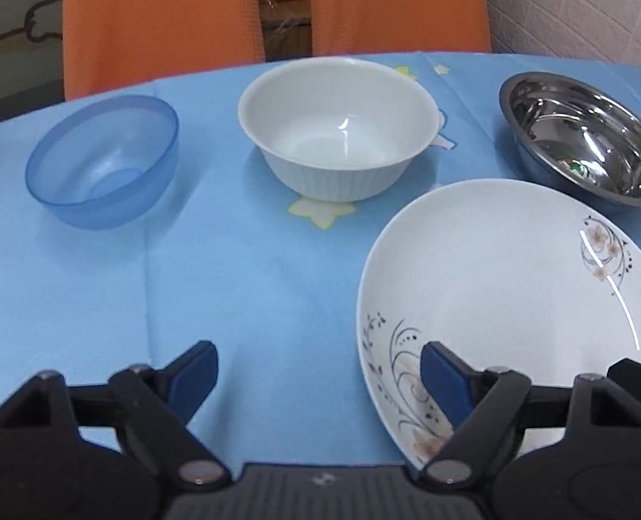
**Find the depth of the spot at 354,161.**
Around 27.3 cm.

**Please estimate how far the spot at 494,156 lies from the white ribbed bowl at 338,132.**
The distance is about 11.4 cm.

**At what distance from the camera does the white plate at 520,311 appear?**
I'd estimate 20.8 cm.

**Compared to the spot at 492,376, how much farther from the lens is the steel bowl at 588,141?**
by 16.6 cm

